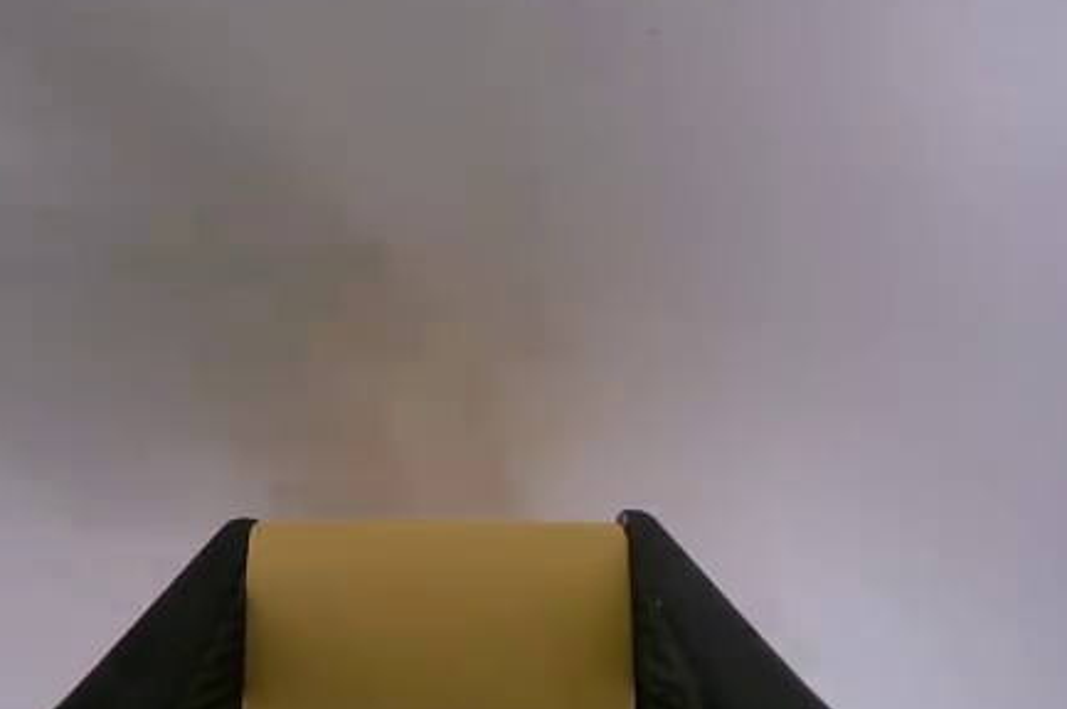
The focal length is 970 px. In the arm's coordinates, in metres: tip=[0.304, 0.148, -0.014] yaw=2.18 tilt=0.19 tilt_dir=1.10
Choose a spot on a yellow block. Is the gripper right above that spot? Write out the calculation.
Yellow block: at (439, 663)
Where the gripper would land: (436, 569)
Offset right in the picture ≈ 0.000 m
Offset up in the picture ≈ 0.006 m (measured in the arm's xy plane; from this camera angle, the point appears below the landing spot)
Picture right, in the arm's axes = (cos(yaw), sin(yaw)) = (cos(2.18), sin(2.18)) = (-0.572, 0.820)
Picture up, in the arm's axes = (-sin(yaw), cos(yaw)) = (-0.820, -0.572)
Move = offset right × picture right + offset up × picture up = 0.000 × (-0.572, 0.820) + 0.006 × (-0.820, -0.572) = (-0.005, -0.003) m
New position = tip + move = (0.304, 0.148) + (-0.005, -0.003) = (0.299, 0.145) m
Distance to move = √((-0.005)² + (-0.003)²) = 0.006 m
Lined up (within 0.02 m)? 0.006 < 0.02, so yes
